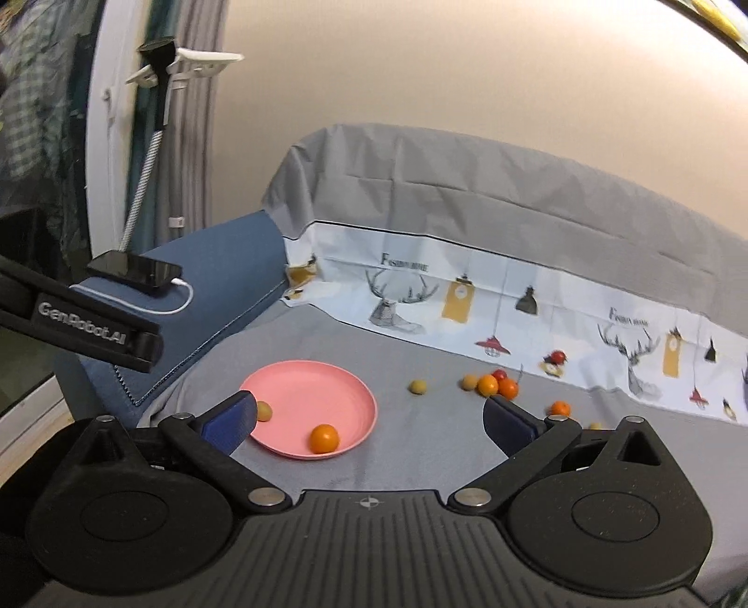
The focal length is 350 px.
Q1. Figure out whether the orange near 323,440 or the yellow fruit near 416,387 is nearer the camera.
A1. The orange.

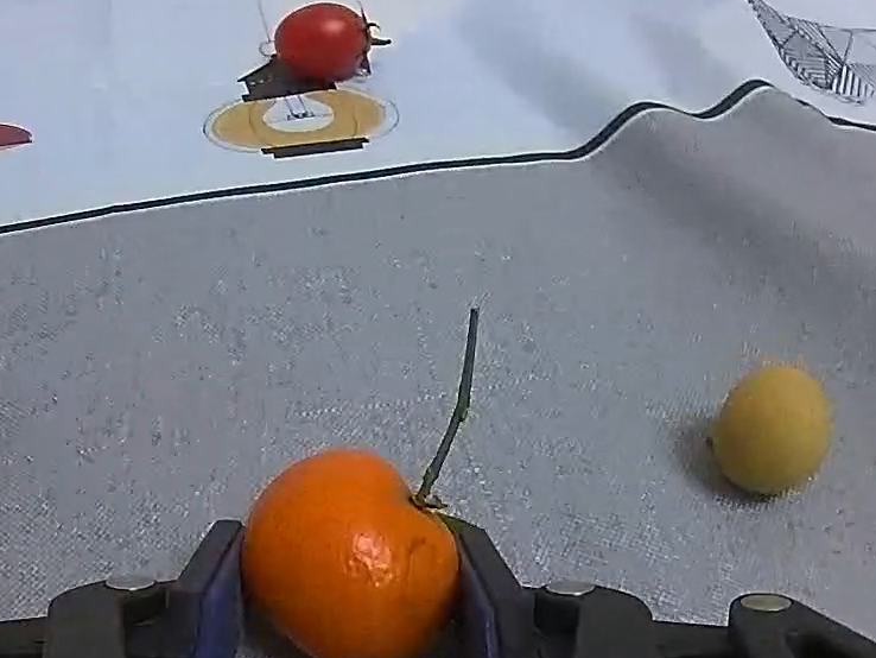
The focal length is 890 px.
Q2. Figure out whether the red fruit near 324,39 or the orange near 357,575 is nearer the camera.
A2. The orange.

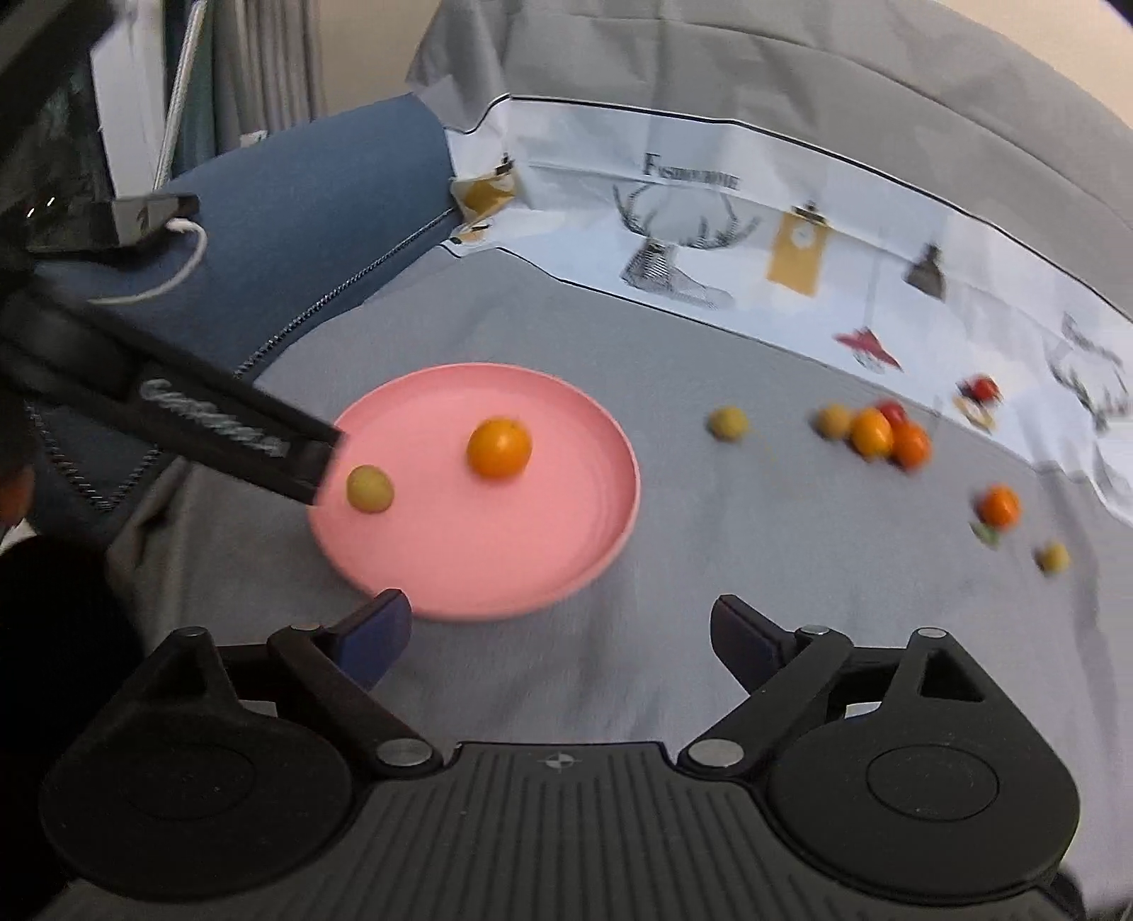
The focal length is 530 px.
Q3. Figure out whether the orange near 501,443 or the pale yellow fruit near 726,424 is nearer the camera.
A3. The orange.

